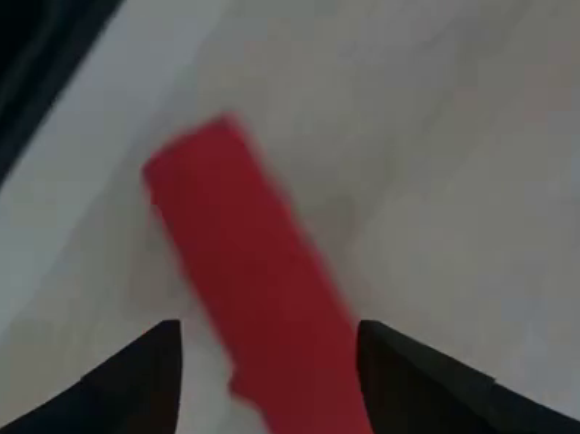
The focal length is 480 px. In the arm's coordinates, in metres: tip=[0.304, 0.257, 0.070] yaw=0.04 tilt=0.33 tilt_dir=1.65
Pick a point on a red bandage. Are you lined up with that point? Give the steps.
Red bandage: at (265, 361)
Spot straight below the gripper: (260, 316)
Offset right in the image ≈ 0.001 m
Offset up in the image ≈ -0.014 m
Image right, in the arm's axes = (cos(yaw), sin(yaw)) = (cos(0.04), sin(0.04)) = (0.999, 0.040)
Image up, in the arm's axes = (-sin(yaw), cos(yaw)) = (-0.040, 0.999)
Move = offset right × image right + offset up × image up = 0.001 × (0.999, 0.040) + (-0.014) × (-0.040, 0.999) = (0.002, -0.014) m
New position = tip + move = (0.304, 0.257) + (0.002, -0.014) = (0.306, 0.243) m
Distance to move = √(0.002² + (-0.014)²) = 0.014 m
Lined up (within 0.02 m)? 0.014 < 0.02, so yes
